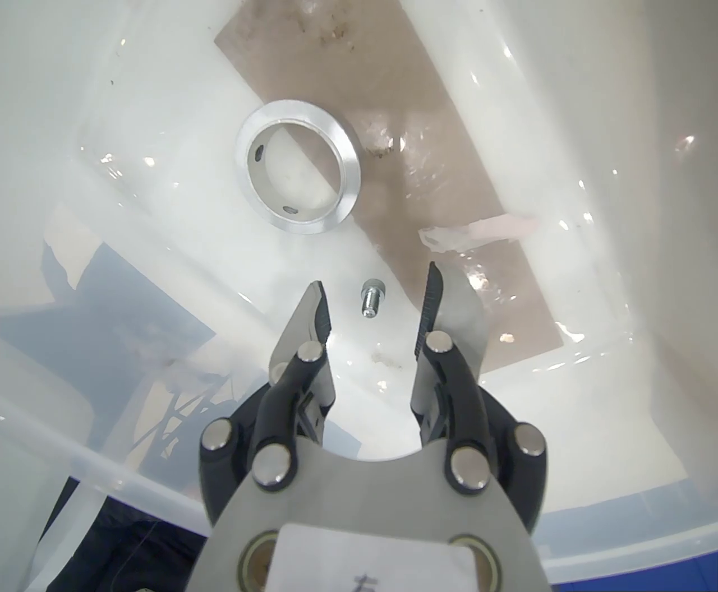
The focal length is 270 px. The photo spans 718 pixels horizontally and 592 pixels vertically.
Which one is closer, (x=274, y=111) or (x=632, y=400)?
(x=274, y=111)

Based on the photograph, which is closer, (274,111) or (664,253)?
(274,111)

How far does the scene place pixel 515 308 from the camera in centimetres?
15.0

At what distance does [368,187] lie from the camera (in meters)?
0.12

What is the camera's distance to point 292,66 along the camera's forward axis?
3.76 inches

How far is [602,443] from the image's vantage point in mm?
225

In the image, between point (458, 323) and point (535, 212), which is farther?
point (535, 212)

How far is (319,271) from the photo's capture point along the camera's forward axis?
0.476ft

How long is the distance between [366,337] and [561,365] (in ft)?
0.41

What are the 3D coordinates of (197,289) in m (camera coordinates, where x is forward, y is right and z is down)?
(0.155, -0.103, 0.003)

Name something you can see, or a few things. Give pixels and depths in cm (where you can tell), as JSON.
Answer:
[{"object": "small silver bolt", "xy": [369, 300], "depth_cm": 14.0}, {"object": "clear plastic bin", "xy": [588, 167]}, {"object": "silver metal ring", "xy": [298, 167]}, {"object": "brown label", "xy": [392, 72], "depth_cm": 9.5}]

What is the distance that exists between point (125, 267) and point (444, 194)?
181mm

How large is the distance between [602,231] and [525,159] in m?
0.05

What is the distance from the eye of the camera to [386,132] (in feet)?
0.35

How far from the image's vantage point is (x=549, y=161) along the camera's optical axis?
0.355 feet

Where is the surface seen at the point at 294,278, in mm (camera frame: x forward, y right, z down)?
(149, -42, -3)

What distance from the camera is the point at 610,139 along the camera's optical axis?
0.10 m

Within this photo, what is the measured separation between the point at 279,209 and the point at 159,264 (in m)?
0.09
